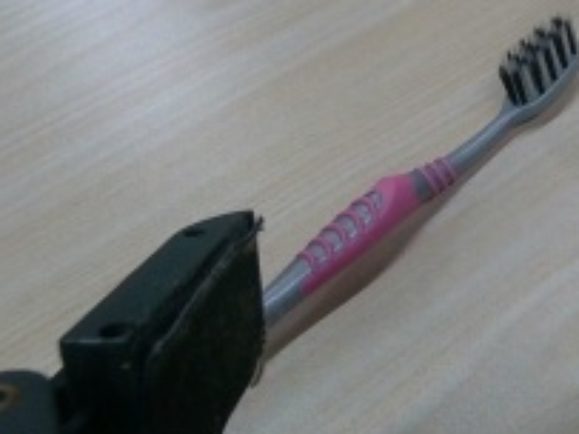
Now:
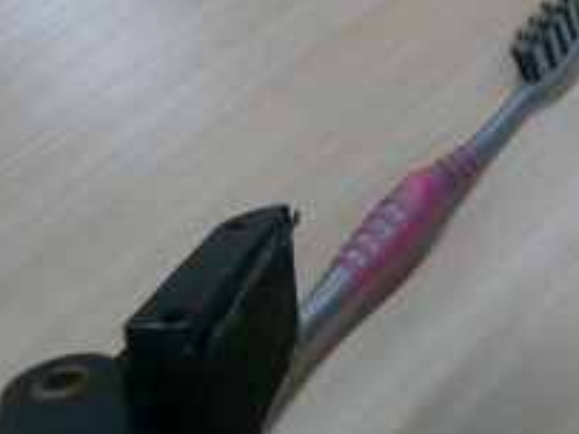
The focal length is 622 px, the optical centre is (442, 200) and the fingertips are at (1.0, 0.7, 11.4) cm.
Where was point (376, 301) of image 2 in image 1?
[337, 301]
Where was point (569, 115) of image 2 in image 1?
[552, 140]
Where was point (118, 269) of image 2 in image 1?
[90, 248]
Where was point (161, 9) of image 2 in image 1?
[177, 12]
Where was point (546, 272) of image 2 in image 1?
[510, 290]
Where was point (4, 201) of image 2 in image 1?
out of view
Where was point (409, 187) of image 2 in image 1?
[381, 191]
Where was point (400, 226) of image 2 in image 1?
[366, 229]
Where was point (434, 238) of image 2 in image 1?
[404, 246]
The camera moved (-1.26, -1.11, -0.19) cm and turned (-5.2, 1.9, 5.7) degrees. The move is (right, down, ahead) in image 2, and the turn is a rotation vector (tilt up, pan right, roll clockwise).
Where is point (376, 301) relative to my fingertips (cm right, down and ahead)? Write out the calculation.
Same point in image 1: (337, 301)
Lens distortion: small
Corrected for the turn = (337, 301) rotated by (5.2, -1.9, -5.7) degrees = (325, 255)
Shift in x = 325 - 376 = -51 px
Pixels from centre = 325 - 442 = -117 px
Depth = (focal length * move right - pixels from centre * move ahead) / shift = (622 * (-1.26) - (-117) * (-0.19)) / (-51) = (-783.72 - 22.23) / (-51) = -805.95 / (-51) = 15.8 cm
Right of the camera = (x - centre x) * depth / focal length = (376 - 442) * 15.8 / 622 = -1.7 cm
Down from the camera = (y - centre y) * depth / focal length = (301 - 200) * 15.8 / 622 = 2.6 cm
Offset = (right, down, depth) - fingertips = (-1.7, 2.6, 15.8) - (1.0, 0.7, 11.4) = (-2.7, 1.9, 4.4) cm
Between the fingers? no
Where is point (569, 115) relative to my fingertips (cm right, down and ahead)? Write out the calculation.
Same point in image 1: (552, 140)
Lens distortion: small
Corrected for the turn = (552, 140) rotated by (5.2, -1.9, -5.7) degrees = (523, 73)
Shift in x = 523 - 569 = -46 px
Pixels from centre = 523 - 442 = 81 px
Depth = (focal length * move right - pixels from centre * move ahead) / shift = (622 * (-1.26) - 81 * (-0.19)) / (-46) = (-783.72 - (-15.39)) / (-46) = -768.33 / (-46) = 16.7 cm
Right of the camera = (x - centre x) * depth / focal length = (569 - 442) * 16.7 / 622 = 3.4 cm
Down from the camera = (y - centre y) * depth / focal length = (115 - 200) * 16.7 / 622 = -2.3 cm
Offset = (right, down, depth) - fingertips = (3.4, -2.3, 16.7) - (1.0, 0.7, 11.4) = (2.4, -3.0, 5.3) cm
Between the fingers? no
